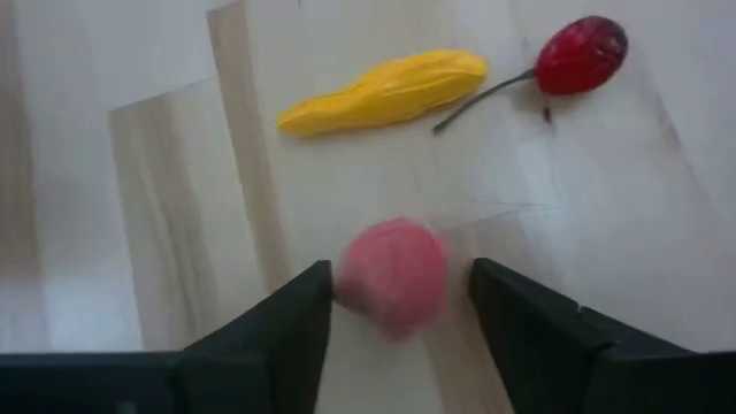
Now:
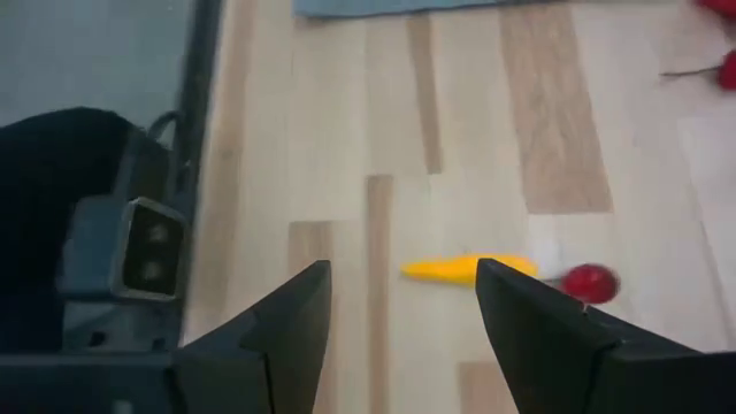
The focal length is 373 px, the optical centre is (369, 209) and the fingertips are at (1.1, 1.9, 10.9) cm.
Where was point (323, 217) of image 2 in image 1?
[155, 93]
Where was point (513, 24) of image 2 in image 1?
out of view
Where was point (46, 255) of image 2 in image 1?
out of view
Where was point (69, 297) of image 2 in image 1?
out of view
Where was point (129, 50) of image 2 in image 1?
out of view
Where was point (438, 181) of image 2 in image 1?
out of view
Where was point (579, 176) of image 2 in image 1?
out of view
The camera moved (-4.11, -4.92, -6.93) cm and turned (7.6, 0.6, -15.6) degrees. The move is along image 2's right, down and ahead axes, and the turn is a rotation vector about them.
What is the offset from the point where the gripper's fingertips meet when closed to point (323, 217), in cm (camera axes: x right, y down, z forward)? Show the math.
Same point in image 1: (155, 93)
Lens distortion: small
With the camera's turn undone = (155, 93) rotated by (-7.6, -0.6, 15.6) degrees = (190, 93)
Shift in x = 190 - 323 = -133 px
Pixels from centre = 190 - 369 = -179 px
Depth = (focal length * move right - pixels from centre * move ahead) / shift = (373 * (-4.11) - (-179) * (-6.93)) / (-133) = (-1533.03 - 1240.47) / (-133) = -2773.5 / (-133) = 20.9 cm
Right of the camera = (x - centre x) * depth / focal length = (323 - 369) * 20.9 / 373 = -2.6 cm
Down from the camera = (y - centre y) * depth / focal length = (217 - 209) * 20.9 / 373 = 0.4 cm
From the fingertips = (right, down, depth) - fingertips = (-2.6, 0.4, 20.9) - (1.1, 1.9, 10.9) = (-3.7, -1.5, 10.0) cm
Would closing now pinch that exact spot? no
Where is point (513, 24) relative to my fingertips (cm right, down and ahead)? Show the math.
Same point in image 1: out of view, so can't triangulate
Depth ≈ 23.7 cm
Right of the camera = (x - centre x) * depth / focal length = (513 - 369) * 23.7 / 373 = 9.1 cm
Down from the camera = (y - centre y) * depth / focal length = (24 - 209) * 23.7 / 373 = -11.8 cm
From the fingertips = (right, down, depth) - fingertips = (9.1, -11.8, 23.7) - (1.1, 1.9, 10.9) = (8.0, -13.7, 12.8) cm
Would closing now pinch that exact spot? no
